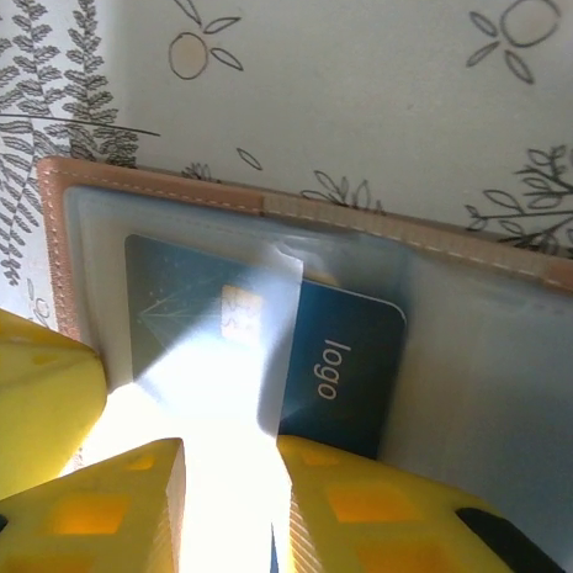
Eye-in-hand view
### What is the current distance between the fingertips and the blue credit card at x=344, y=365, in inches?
1.2

